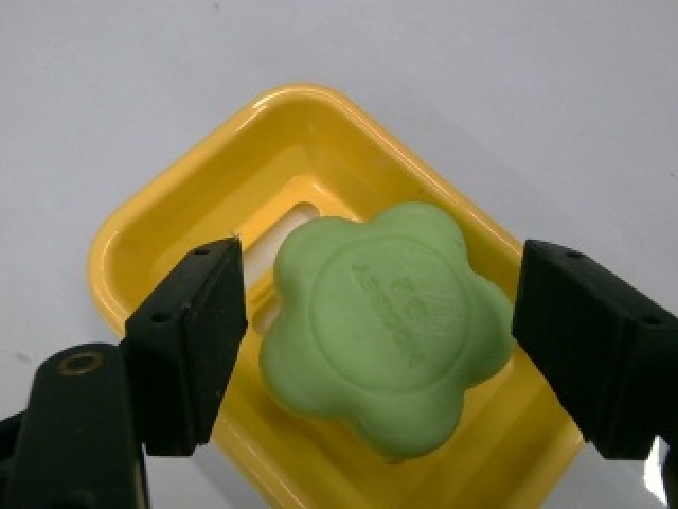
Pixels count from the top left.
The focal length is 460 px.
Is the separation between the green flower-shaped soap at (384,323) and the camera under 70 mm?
No
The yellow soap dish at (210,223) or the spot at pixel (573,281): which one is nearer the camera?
The spot at pixel (573,281)
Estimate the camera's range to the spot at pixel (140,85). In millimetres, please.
Around 179 mm
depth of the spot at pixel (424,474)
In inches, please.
Around 5.2 in
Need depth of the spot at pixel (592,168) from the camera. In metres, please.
Around 0.176 m
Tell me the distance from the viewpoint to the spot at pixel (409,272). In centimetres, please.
Around 11.2 cm
